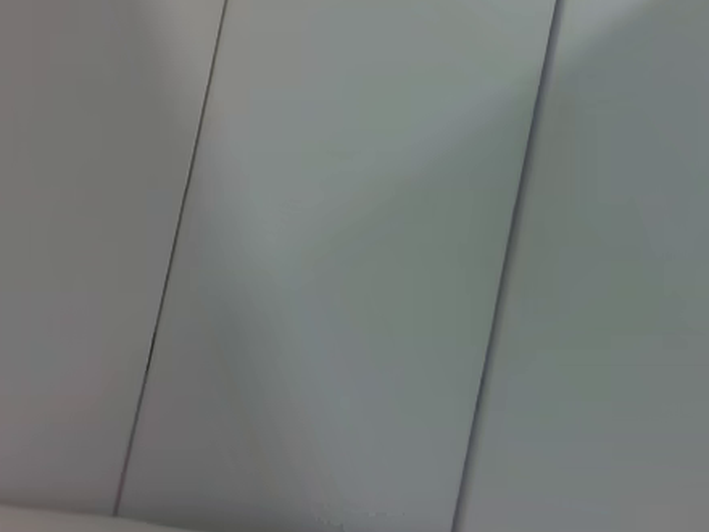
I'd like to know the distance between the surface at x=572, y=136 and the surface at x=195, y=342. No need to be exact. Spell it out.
Thirty-eight centimetres.
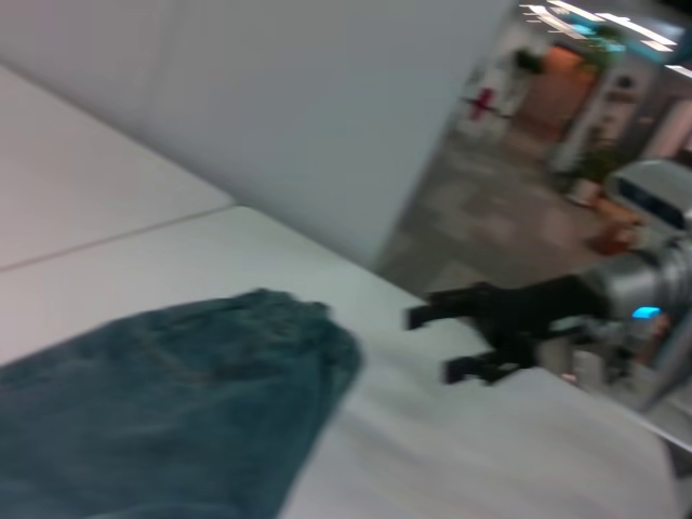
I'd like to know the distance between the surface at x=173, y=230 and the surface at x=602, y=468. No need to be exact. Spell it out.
Forty-nine centimetres.
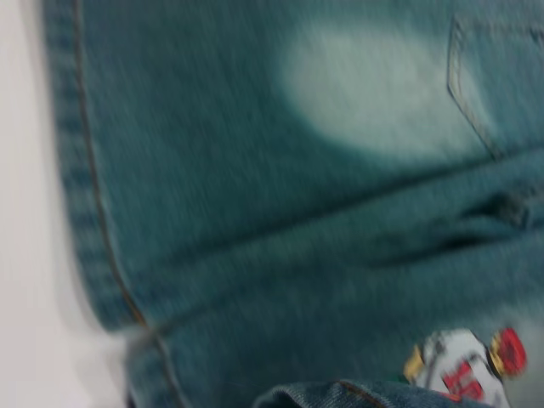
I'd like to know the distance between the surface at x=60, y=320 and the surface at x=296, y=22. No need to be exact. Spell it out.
Twenty-one centimetres.
